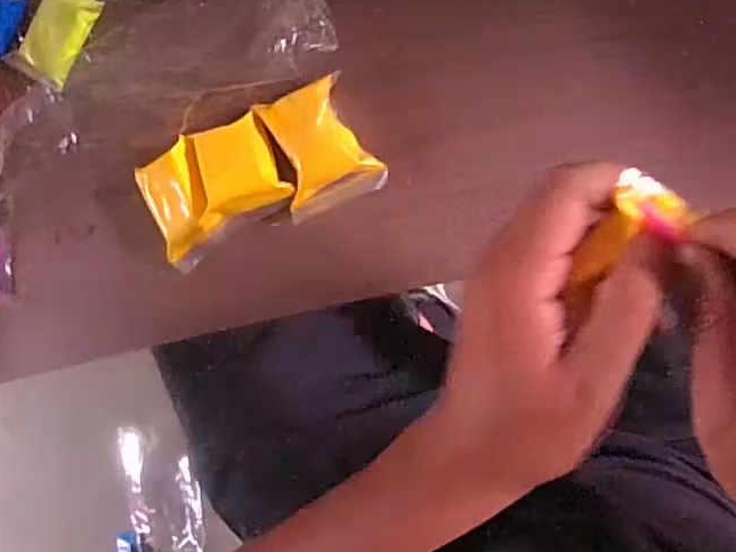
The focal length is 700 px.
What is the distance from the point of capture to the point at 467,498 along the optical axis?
27.8 cm

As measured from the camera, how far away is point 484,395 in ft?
0.854

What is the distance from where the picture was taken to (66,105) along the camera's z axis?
406mm

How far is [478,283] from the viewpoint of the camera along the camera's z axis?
26.2 centimetres

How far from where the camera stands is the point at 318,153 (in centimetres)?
36.0

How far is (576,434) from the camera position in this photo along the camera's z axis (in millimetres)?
250

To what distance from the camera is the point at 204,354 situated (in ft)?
1.806
